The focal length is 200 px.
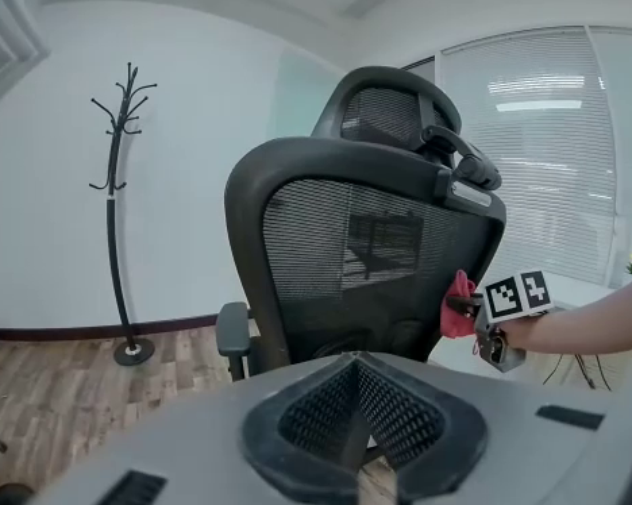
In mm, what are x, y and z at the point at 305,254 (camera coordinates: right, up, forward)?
(-11, -2, 226)

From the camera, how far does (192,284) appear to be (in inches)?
57.39

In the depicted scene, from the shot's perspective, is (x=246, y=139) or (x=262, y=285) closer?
(x=262, y=285)

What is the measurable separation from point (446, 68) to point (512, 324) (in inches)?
72.12

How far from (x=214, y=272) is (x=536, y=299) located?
1.73 metres

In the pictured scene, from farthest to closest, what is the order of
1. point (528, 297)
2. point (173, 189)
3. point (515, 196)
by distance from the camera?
1. point (173, 189)
2. point (515, 196)
3. point (528, 297)

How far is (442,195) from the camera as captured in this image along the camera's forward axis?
0.638 ft

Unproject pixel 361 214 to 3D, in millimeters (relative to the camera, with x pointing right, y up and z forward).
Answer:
(49, 43, 218)

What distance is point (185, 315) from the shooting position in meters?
1.47

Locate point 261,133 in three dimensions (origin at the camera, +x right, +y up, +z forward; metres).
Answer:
(-0.452, 0.928, 1.468)

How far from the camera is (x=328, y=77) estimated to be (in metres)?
1.62

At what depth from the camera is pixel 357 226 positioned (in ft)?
0.74

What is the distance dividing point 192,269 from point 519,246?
2.14 m

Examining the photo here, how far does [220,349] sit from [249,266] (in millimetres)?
352

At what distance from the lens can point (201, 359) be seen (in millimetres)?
1182

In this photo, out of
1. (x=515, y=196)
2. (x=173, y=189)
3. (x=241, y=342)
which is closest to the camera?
(x=241, y=342)

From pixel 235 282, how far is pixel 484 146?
202.2 centimetres

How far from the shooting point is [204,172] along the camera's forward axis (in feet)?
4.42

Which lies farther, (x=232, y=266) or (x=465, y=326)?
(x=232, y=266)

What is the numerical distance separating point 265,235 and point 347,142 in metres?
0.12

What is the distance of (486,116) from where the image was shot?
859 millimetres

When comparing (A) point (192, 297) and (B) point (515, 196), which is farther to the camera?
(A) point (192, 297)

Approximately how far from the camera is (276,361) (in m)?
0.28
